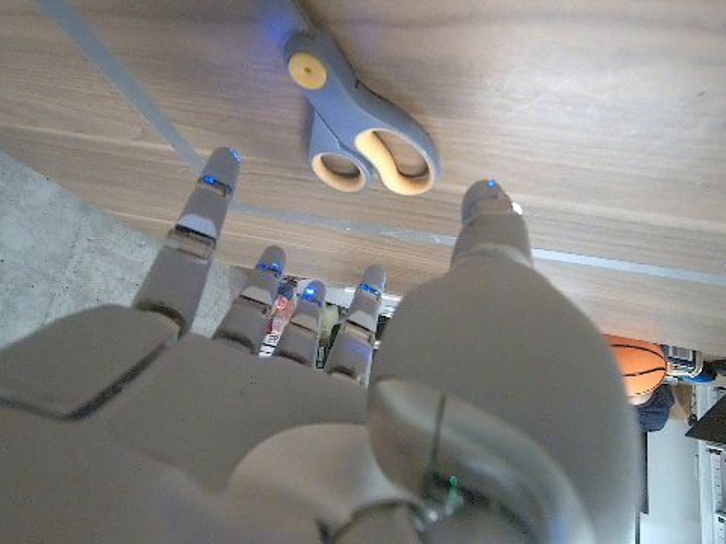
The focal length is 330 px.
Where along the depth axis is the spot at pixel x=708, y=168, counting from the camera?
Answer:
168 mm
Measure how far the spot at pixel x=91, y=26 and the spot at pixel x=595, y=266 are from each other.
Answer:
372 mm
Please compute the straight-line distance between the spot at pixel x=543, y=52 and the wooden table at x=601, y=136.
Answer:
57 mm
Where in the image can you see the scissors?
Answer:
x=351, y=123
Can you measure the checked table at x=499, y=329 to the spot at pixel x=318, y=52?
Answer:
not found
